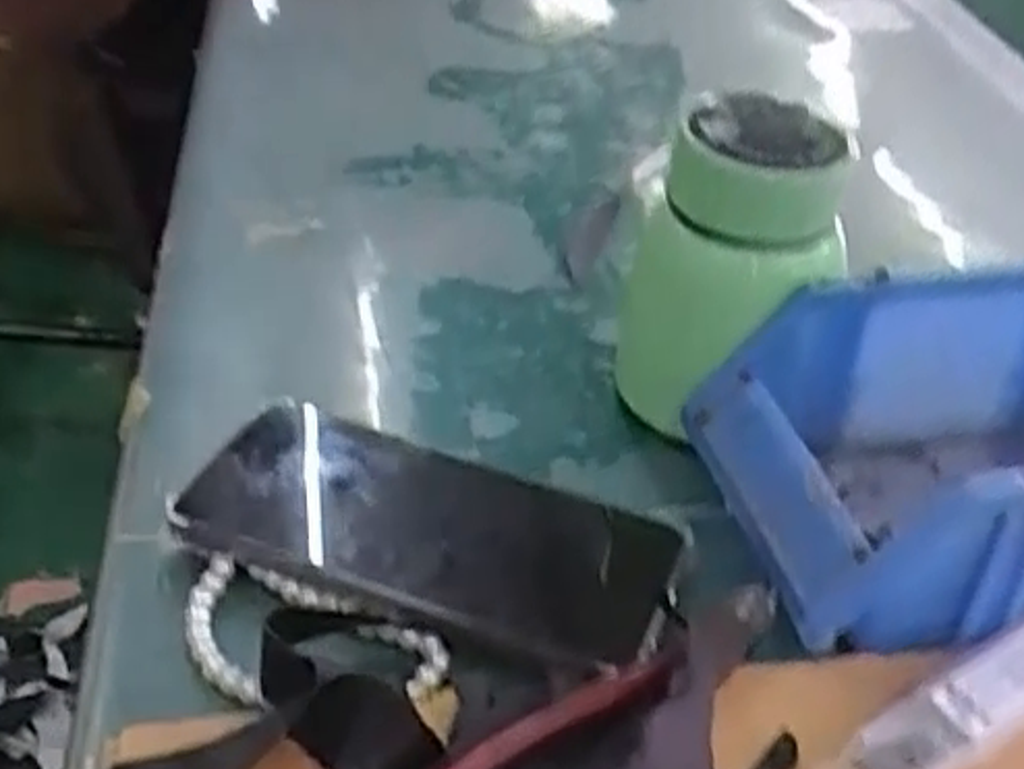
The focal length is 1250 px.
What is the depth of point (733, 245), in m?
0.435
